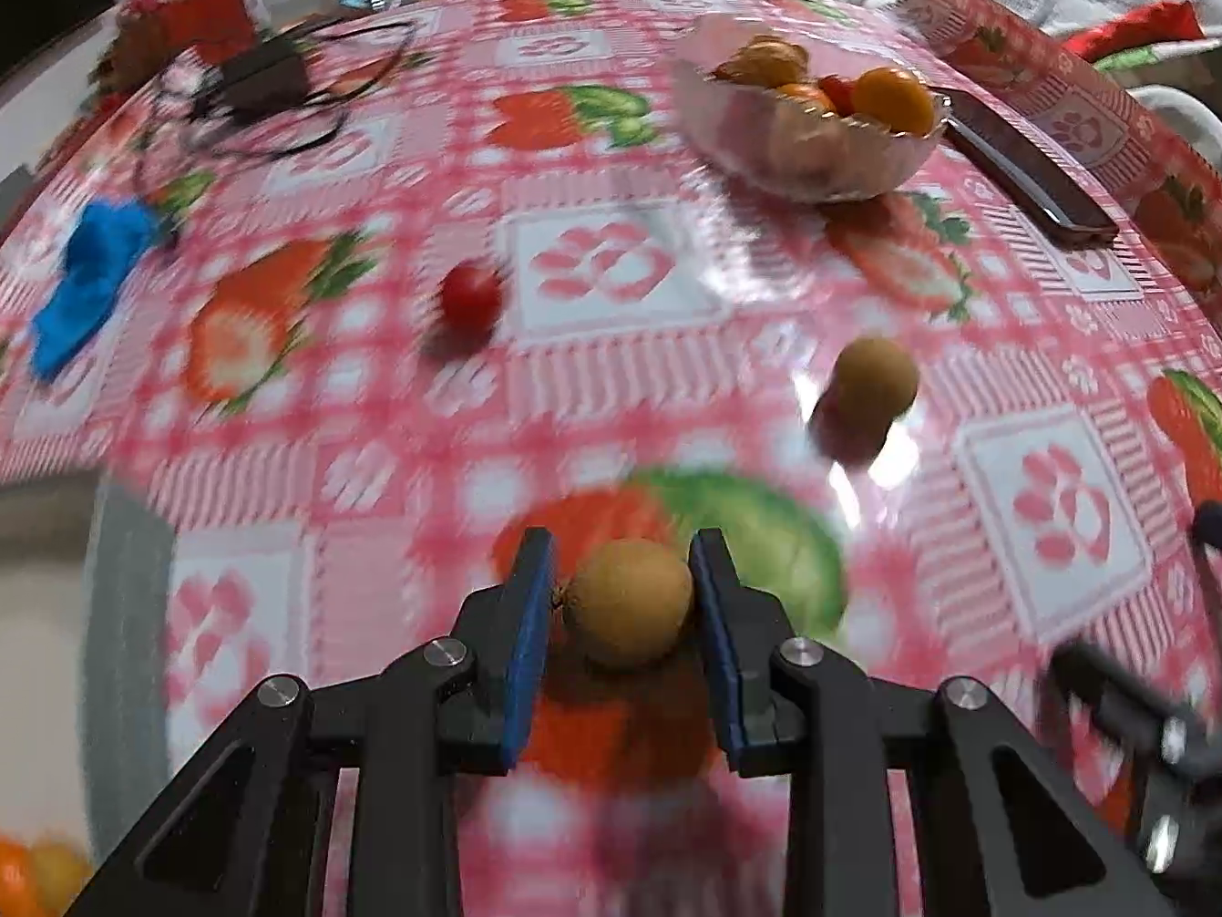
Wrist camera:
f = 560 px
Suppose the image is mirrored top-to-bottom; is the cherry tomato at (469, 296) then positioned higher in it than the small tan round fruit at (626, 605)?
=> no
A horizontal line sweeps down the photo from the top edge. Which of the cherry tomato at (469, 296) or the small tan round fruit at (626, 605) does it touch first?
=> the cherry tomato
